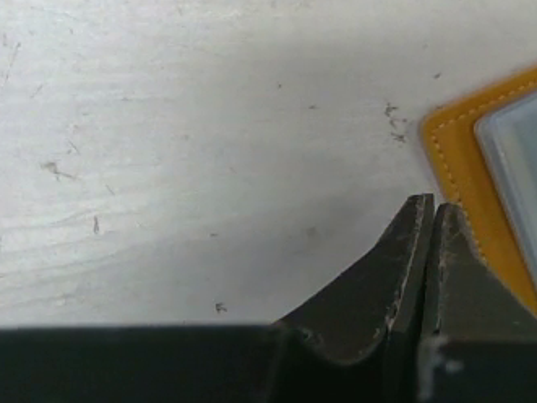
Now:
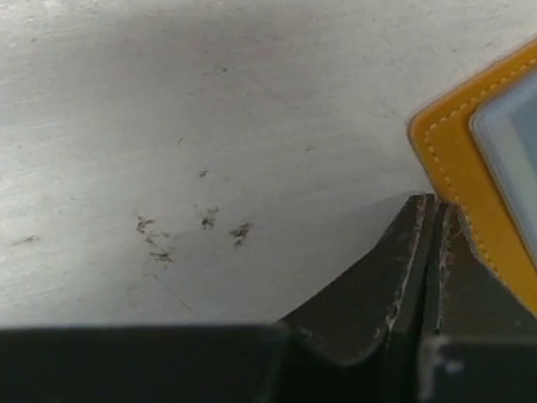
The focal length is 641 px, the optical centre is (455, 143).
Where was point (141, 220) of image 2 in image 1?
[389, 105]
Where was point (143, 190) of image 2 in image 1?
[394, 82]
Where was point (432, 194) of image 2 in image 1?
moved
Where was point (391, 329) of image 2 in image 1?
on the gripper
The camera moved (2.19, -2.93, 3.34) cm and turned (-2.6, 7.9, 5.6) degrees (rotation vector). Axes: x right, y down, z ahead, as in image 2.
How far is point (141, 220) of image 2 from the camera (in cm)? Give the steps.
Same point in image 1: (389, 105)
Lens distortion: small
Without the rotation = (389, 105) rotated by (2.6, -7.9, -5.6) degrees = (293, 86)
Disparity in x = 293 - 141 = 152 px
Pixels from centre = 293 - 455 = -162 px
Depth = (focal length × move right - pixels from centre × move ahead) / disparity = (641 × 2.19 - (-162) × 3.34) / 152 = (1403.79 - (-541.08)) / 152 = 1944.87 / 152 = 12.8 cm
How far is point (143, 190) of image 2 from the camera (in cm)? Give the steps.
Same point in image 1: (394, 82)
Lens distortion: small
Without the rotation = (394, 82) rotated by (2.6, -7.9, -5.6) degrees = (295, 62)
Disparity in x = 295 - 143 = 152 px
Pixels from centre = 295 - 455 = -160 px
Depth = (focal length × move right - pixels from centre × move ahead) / disparity = (641 × 2.19 - (-160) × 3.34) / 152 = (1403.79 - (-534.4)) / 152 = 1938.19 / 152 = 12.8 cm
